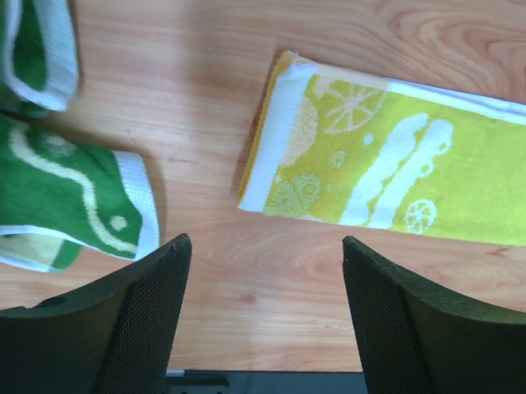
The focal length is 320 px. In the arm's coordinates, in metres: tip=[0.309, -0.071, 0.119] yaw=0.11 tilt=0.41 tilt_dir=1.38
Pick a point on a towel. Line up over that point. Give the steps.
Towel: at (355, 148)
Where the gripper would land: (250, 168)
Gap right in the picture ~ 0.080 m
Gap up in the picture ~ 0.011 m
Picture right, in the arm's axes = (cos(yaw), sin(yaw)) = (cos(0.11), sin(0.11)) = (0.994, 0.110)
Picture up, in the arm's axes = (-sin(yaw), cos(yaw)) = (-0.110, 0.994)
Move = gap right * picture right + gap up * picture up = 0.080 * (0.994, 0.110) + 0.011 * (-0.110, 0.994) = (0.078, 0.020) m
Target = tip + move = (0.309, -0.071) + (0.078, 0.020) = (0.387, -0.051) m
Length of the move = sqrt(0.078**2 + 0.020**2) = 0.081 m
Already lined up (within 0.02 m)? 0.081 >= 0.02, so no
